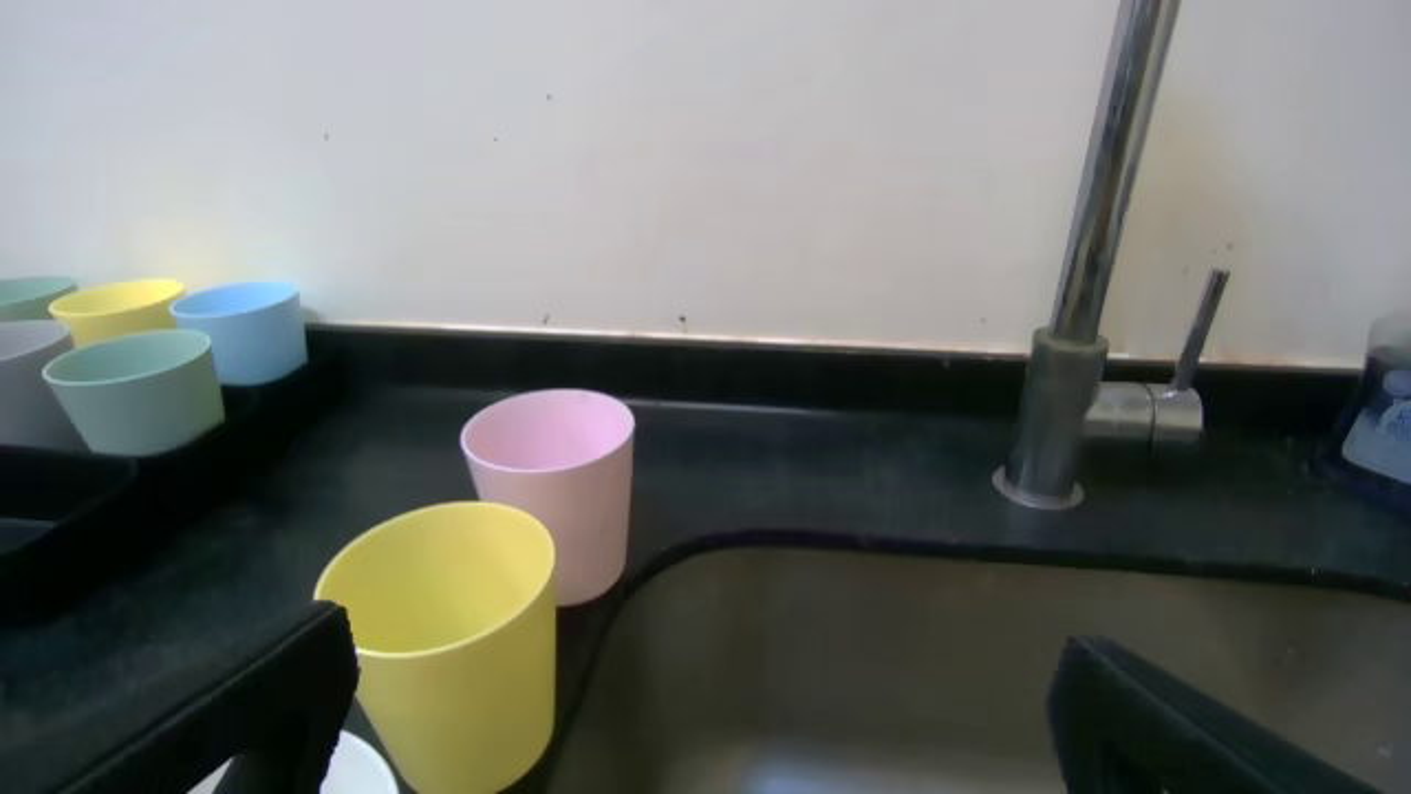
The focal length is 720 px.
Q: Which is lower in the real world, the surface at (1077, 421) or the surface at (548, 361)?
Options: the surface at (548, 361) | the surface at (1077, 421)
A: the surface at (548, 361)
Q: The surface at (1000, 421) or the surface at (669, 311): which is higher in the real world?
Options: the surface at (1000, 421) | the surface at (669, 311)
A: the surface at (669, 311)
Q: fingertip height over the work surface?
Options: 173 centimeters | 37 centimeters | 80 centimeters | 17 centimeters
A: 17 centimeters
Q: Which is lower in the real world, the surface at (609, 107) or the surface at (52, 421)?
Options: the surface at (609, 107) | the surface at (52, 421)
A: the surface at (52, 421)
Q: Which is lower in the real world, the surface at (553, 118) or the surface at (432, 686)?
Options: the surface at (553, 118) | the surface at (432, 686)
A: the surface at (432, 686)
